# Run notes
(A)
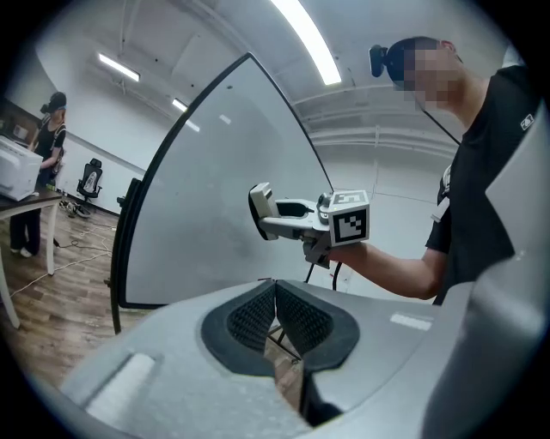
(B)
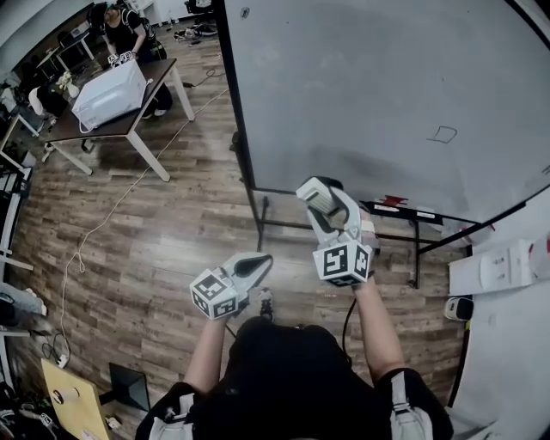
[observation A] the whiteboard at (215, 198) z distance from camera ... 393 mm.
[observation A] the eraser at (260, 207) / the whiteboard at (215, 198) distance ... 229 mm.
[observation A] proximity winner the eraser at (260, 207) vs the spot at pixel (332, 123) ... The eraser at (260, 207).
